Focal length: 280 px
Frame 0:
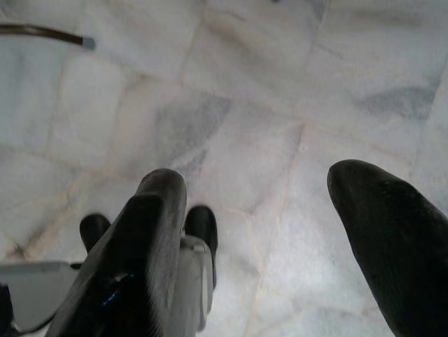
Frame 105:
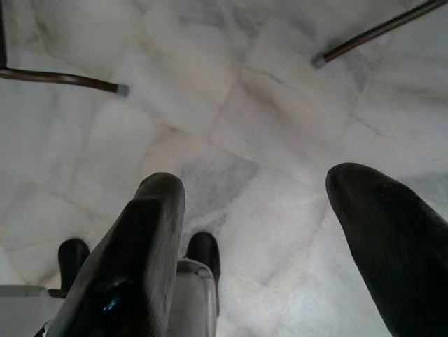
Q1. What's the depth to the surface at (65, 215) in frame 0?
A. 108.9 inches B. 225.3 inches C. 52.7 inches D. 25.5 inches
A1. D. 25.5 inches

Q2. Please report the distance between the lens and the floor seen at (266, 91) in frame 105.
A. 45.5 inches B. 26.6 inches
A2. B. 26.6 inches

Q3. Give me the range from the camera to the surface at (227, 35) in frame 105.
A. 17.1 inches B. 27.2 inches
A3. B. 27.2 inches

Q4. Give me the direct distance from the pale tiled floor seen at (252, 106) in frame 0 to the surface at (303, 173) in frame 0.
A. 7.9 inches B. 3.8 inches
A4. A. 7.9 inches

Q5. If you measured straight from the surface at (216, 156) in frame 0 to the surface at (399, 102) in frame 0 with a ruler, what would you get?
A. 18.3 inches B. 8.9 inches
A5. A. 18.3 inches

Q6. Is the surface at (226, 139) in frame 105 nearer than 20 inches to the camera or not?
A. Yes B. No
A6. B. No

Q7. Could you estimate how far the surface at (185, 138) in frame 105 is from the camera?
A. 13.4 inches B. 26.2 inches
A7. B. 26.2 inches

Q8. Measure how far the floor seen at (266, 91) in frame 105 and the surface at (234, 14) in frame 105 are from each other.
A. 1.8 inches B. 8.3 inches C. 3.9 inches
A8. B. 8.3 inches

